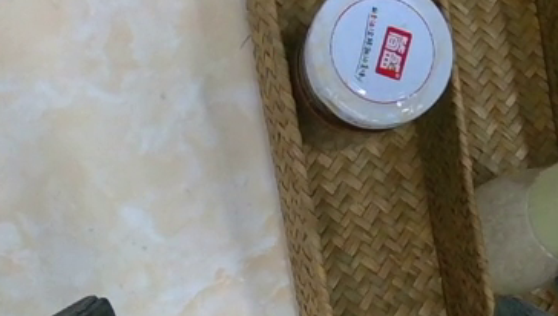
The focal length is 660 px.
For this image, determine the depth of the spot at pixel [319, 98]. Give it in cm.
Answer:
It's roughly 28.8 cm from the lens.
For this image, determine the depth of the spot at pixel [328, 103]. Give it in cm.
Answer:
It's roughly 28.3 cm from the lens.
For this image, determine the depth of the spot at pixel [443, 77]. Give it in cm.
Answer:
It's roughly 28.1 cm from the lens.
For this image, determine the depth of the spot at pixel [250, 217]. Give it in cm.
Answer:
It's roughly 36.0 cm from the lens.
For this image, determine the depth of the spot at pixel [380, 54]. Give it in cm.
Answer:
It's roughly 27.8 cm from the lens.
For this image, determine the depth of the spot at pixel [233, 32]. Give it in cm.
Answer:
It's roughly 36.9 cm from the lens.
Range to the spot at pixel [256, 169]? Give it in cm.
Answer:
Maybe 36.2 cm.
